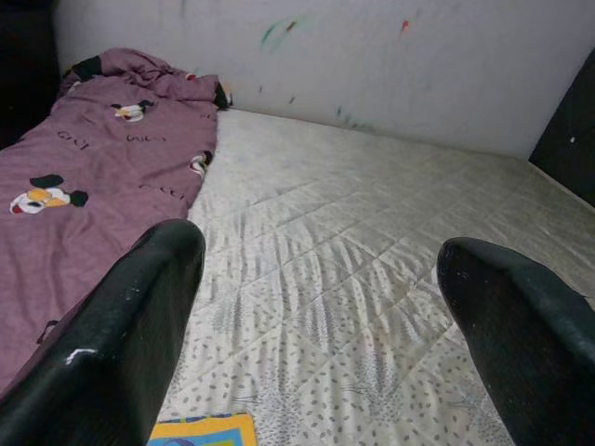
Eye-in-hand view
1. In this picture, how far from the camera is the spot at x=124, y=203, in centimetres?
The camera is 70.4 centimetres from the spot at x=124, y=203.
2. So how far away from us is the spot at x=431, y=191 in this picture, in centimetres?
I'd estimate 110.7 centimetres.
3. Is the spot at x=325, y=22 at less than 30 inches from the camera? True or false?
False.
